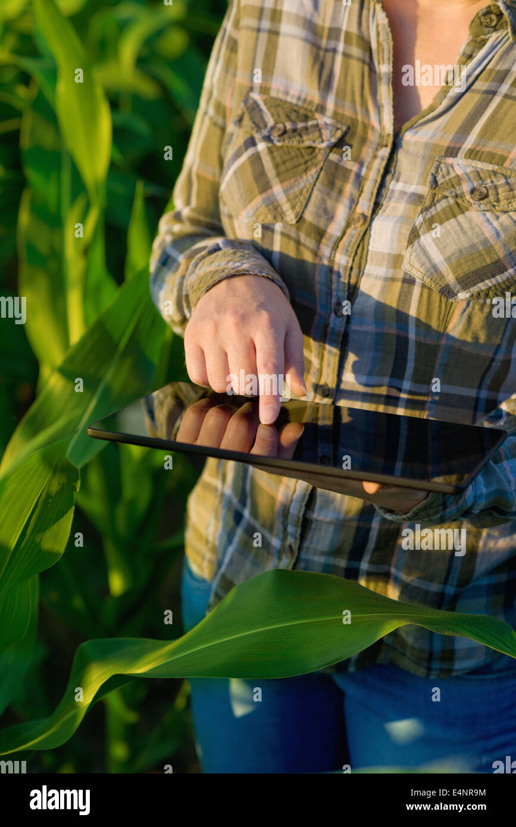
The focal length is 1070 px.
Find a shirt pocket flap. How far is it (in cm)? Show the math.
Pixel: (288, 122)
Edges: (239, 110), (342, 137)
Size in the image = √((342 - 239)² + (137 - 110)²) = 106 px
True size ≈ 7.8 cm
Distance = focal length × true size / size in the image = 1070 × 7.8 / 106 = 78.7 cm
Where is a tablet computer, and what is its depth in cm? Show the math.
Pixel: (307, 438)
Edges: (89, 425), (486, 458)
Size in the image = √((486 - 89)² + (458 - 425)²) = 398 px
True size ≈ 24.4 cm
Distance = focal length × true size / size in the image = 1070 × 24.4 / 398 = 65.6 cm
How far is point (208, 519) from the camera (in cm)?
89.5
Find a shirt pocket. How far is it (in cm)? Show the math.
Pixel: (274, 159)
Edges: (239, 220), (302, 106)
Size in the image = √((302 - 239)² + (220 - 106)²) = 130 px
True size ≈ 9.6 cm
Distance = focal length × true size / size in the image = 1070 × 9.6 / 130 = 79.0 cm
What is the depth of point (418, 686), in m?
0.798
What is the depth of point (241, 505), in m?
0.853
